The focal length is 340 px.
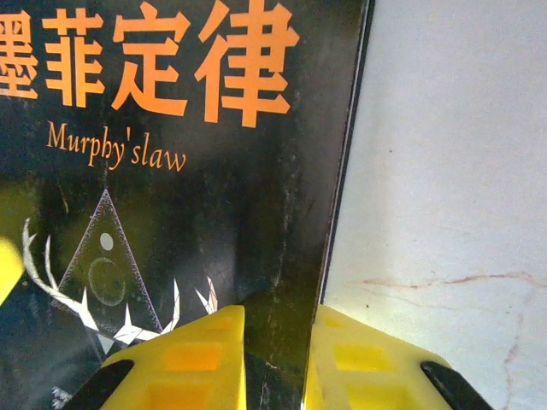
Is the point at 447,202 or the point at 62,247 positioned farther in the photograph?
the point at 62,247

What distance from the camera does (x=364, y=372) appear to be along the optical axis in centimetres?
6.0

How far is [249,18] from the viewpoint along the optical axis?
2.92 inches

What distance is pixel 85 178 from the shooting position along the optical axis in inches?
4.17

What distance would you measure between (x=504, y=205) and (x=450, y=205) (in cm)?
1.0

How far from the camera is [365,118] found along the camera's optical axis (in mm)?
82

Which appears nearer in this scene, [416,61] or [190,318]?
[416,61]

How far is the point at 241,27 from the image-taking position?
0.246ft

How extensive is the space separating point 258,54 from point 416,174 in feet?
0.150

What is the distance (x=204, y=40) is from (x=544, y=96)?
0.241 ft

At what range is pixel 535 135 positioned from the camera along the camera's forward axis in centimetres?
6.8

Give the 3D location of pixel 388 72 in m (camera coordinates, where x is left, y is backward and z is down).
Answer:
(-0.027, -0.077, -0.031)

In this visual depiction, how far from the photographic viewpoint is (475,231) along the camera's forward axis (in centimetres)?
7.6

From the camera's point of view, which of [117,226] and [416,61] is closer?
[416,61]

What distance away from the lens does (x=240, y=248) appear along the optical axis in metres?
0.085

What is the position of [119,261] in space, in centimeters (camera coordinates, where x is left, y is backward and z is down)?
(4.8, -10.6, 1.8)

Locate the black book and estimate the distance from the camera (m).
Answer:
[170, 170], 0.091 m

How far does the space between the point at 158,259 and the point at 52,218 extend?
0.160ft
